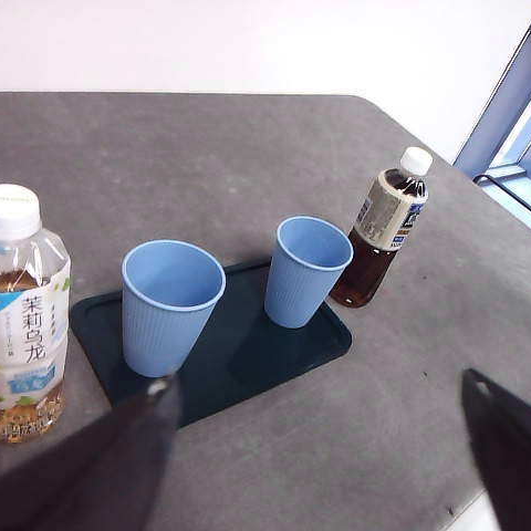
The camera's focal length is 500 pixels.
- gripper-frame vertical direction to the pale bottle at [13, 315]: down
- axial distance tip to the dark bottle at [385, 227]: 431mm
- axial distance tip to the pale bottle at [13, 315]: 168mm
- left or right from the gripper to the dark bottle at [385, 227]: right
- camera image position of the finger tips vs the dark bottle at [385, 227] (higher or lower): lower
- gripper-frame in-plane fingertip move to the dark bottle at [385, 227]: right 70mm, down 83mm
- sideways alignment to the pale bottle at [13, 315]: left 185mm
